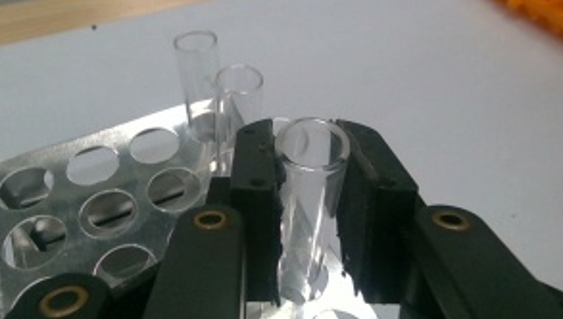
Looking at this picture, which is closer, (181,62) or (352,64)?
(181,62)

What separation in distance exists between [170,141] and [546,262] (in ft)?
0.662

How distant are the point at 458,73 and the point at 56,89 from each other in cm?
29.3

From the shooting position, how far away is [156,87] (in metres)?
0.287

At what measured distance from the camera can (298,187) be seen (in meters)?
0.094

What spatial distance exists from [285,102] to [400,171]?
206 millimetres

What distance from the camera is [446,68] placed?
1.072 ft

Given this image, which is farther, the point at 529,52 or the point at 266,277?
the point at 529,52

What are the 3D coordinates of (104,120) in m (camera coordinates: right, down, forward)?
(-0.114, -0.025, 0.263)

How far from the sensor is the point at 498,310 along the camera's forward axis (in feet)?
0.187

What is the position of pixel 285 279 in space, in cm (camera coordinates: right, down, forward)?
(0.1, 3.1, 10.9)

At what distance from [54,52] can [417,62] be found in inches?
10.95

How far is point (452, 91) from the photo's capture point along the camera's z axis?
309 millimetres

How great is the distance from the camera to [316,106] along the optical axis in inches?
11.30

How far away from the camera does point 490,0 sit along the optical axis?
15.69 inches

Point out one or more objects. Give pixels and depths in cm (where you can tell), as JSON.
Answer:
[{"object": "metal rack", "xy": [60, 216], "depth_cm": 13.5}, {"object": "clear glass tube", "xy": [310, 195]}]

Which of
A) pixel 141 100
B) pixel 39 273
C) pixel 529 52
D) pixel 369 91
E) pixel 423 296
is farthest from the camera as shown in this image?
pixel 529 52

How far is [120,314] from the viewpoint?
6.8 centimetres
